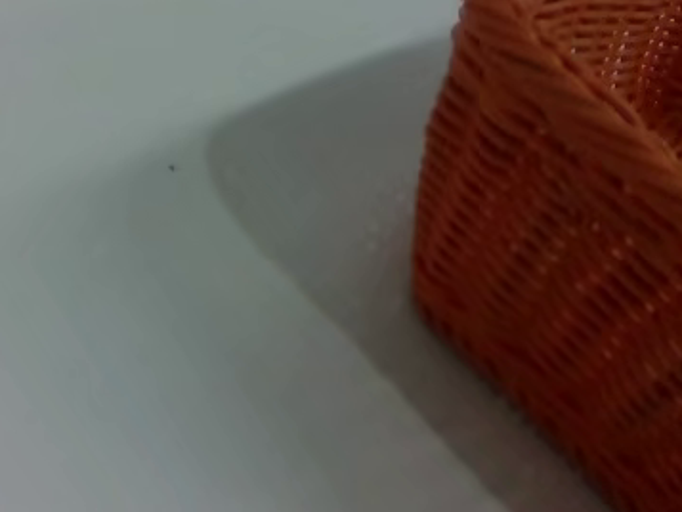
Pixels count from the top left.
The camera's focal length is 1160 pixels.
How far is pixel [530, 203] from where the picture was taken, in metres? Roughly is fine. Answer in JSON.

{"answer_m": 0.28}

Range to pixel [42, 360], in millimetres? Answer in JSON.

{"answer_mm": 250}

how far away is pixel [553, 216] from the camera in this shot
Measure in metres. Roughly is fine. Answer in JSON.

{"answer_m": 0.27}

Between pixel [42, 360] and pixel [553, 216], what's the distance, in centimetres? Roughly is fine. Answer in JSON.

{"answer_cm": 12}

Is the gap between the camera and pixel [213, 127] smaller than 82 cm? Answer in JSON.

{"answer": true}

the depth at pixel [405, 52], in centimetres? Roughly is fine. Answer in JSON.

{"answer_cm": 44}

